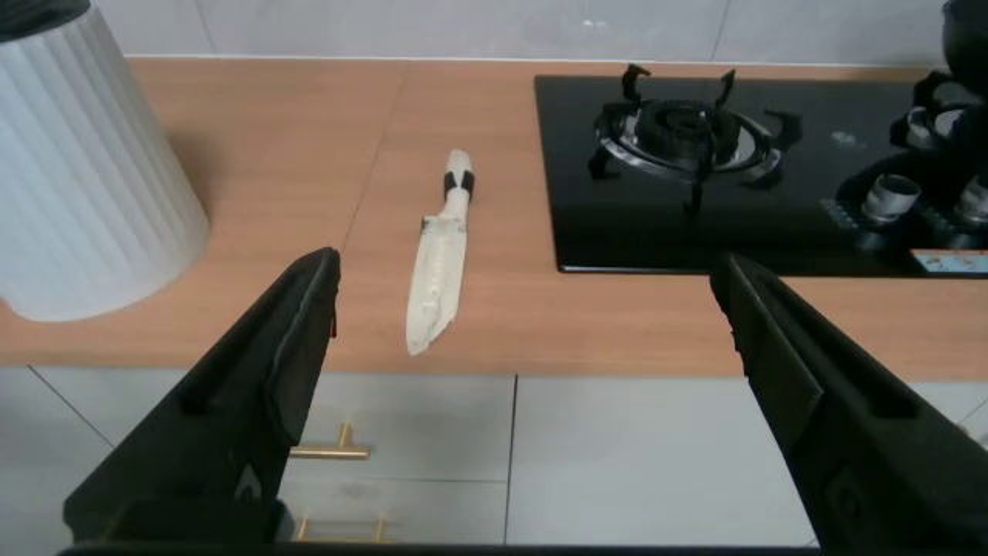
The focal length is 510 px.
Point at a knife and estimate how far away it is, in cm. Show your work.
Position in the image: (437, 264)
Edges: (418, 250), (465, 256)
Apparent size = √((465 - 418)² + (256 - 250)²) = 47 px
True size ≈ 4.1 cm
Distance = focal length × true size / apparent size = 510 × 4.1 / 47 = 44.5 cm
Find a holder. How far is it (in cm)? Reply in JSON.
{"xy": [85, 162], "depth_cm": 33.8}
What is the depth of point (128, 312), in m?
0.390
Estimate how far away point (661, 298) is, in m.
0.412
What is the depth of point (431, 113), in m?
0.637
